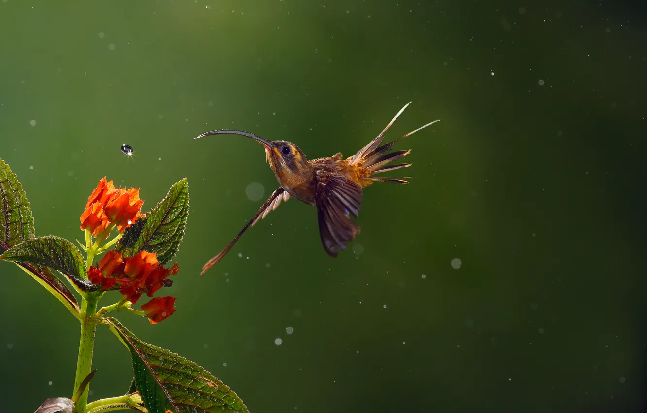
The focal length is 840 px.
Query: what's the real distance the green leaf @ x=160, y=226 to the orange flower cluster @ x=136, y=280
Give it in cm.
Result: 4.1 cm
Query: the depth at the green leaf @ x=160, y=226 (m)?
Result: 0.416 m
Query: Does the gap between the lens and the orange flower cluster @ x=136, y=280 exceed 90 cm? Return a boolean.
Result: false
